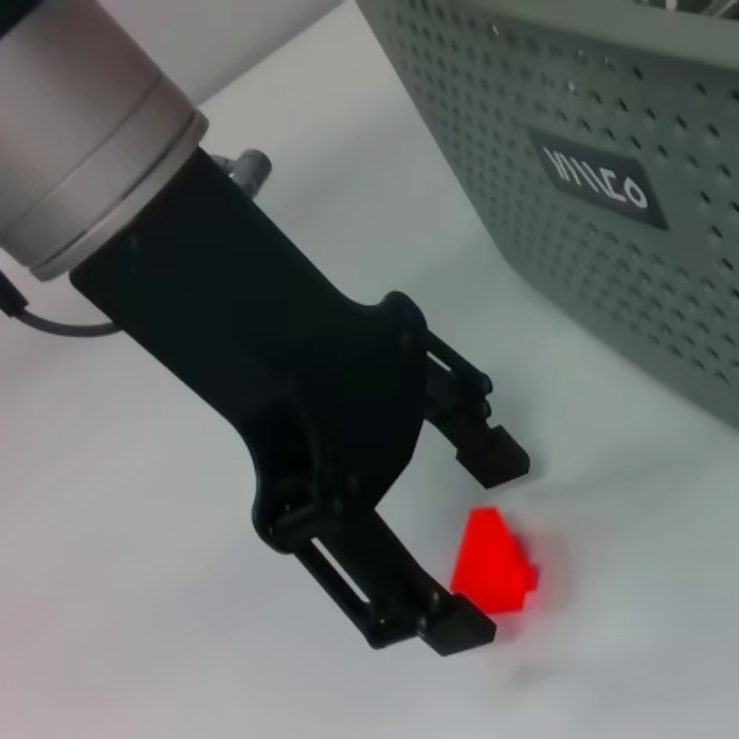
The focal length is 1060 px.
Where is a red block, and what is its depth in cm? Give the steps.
Position in the image: (495, 562)
Opposite edges: (459, 552), (537, 573)
Span in the image = sqrt((537 - 459)^2 + (573 - 552)^2) = 81 px
True span: about 2.5 cm
Distance = focal length * true span / span in the image = 1060 * 2.5 / 81 = 32.7 cm
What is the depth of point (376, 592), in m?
0.268
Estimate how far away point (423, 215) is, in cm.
50.5
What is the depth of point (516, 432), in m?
0.378
